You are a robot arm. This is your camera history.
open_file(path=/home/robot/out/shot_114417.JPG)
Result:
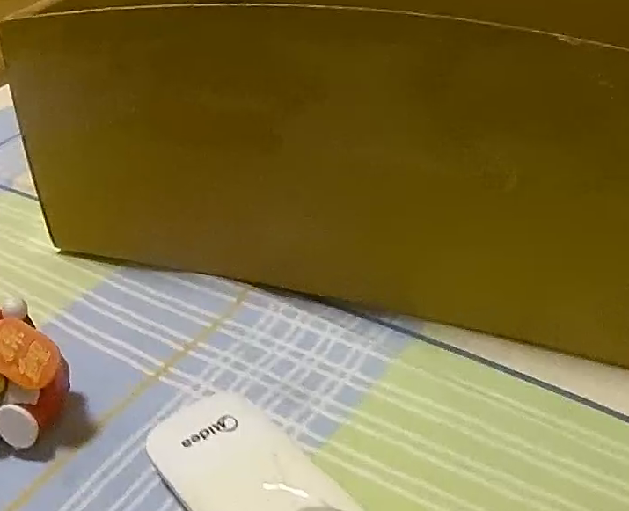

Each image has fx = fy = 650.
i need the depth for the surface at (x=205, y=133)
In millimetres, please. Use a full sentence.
In camera coordinates, the surface at (x=205, y=133) has a depth of 260 millimetres.
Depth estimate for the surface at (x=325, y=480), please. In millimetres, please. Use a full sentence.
The camera depth at the surface at (x=325, y=480) is 192 millimetres.
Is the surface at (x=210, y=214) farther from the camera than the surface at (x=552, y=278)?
yes
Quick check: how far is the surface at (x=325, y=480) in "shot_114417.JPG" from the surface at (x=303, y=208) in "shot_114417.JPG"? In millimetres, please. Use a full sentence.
The real-world distance between the surface at (x=325, y=480) in "shot_114417.JPG" and the surface at (x=303, y=208) in "shot_114417.JPG" is approximately 113 millimetres.
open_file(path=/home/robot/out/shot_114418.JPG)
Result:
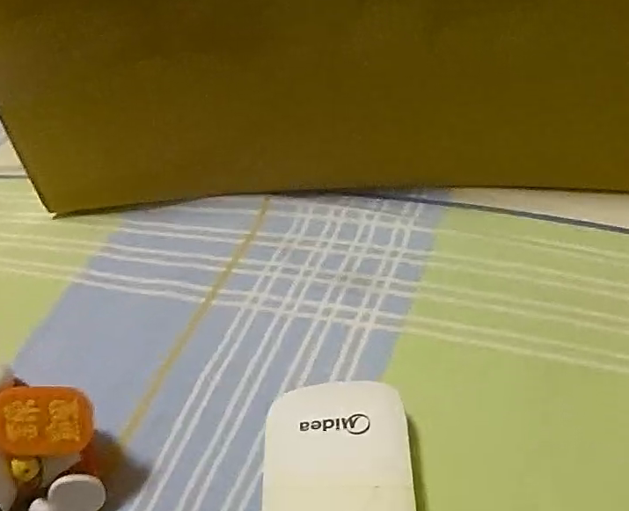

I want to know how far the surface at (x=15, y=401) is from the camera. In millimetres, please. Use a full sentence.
From the viewpoint of this photo, the surface at (x=15, y=401) is 175 millimetres away.
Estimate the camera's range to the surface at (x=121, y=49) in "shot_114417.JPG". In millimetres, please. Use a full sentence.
The z-distance from the camera to the surface at (x=121, y=49) in "shot_114417.JPG" is 249 millimetres.
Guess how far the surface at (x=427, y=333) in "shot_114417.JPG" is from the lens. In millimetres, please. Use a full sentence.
Relative to the camera, the surface at (x=427, y=333) in "shot_114417.JPG" sits at a depth of 270 millimetres.
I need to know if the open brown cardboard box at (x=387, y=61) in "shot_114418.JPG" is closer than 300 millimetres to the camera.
yes
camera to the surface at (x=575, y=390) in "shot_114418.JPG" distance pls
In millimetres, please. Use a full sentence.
The depth of the surface at (x=575, y=390) in "shot_114418.JPG" is 195 millimetres.
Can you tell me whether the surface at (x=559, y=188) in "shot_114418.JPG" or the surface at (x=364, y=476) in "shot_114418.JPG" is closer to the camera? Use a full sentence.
Comparing the surface at (x=559, y=188) in "shot_114418.JPG" and the surface at (x=364, y=476) in "shot_114418.JPG", the smaller distance from the camera belongs to the surface at (x=364, y=476) in "shot_114418.JPG".
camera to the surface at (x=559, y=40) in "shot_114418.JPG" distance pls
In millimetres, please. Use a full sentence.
The camera sees the surface at (x=559, y=40) in "shot_114418.JPG" at a depth of 223 millimetres.
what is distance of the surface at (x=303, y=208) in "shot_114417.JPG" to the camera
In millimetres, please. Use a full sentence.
The surface at (x=303, y=208) in "shot_114417.JPG" has a depth from the camera of 264 millimetres.
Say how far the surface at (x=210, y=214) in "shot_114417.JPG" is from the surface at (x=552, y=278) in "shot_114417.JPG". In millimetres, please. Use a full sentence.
The estimated distance from the surface at (x=552, y=278) in "shot_114417.JPG" to the surface at (x=210, y=214) in "shot_114417.JPG" is 143 millimetres.
